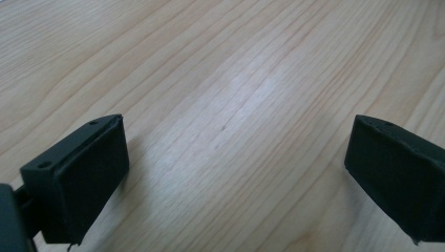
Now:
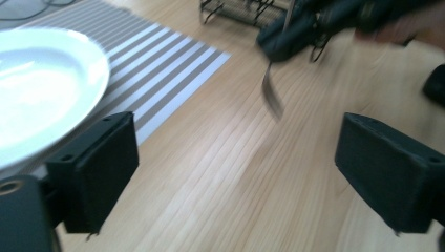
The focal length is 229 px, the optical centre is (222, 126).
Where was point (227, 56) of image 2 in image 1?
out of view
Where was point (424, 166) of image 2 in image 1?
on the gripper
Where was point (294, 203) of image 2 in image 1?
[362, 35]
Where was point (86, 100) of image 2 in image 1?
out of view
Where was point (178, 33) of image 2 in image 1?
out of view
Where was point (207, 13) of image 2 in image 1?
out of view
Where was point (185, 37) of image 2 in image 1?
out of view
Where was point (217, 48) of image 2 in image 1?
out of view
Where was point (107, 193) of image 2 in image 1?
on the gripper
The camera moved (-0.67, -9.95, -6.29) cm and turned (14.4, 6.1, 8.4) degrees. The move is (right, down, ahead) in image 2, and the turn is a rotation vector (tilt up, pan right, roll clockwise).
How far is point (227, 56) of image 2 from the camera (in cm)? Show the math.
Same point in image 1: out of view, so can't triangulate
Estimated depth ≈ 33.9 cm
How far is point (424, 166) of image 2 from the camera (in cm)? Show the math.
Same point in image 1: it moves with the camera, so can't triangulate
Estimated depth ≈ 5.9 cm
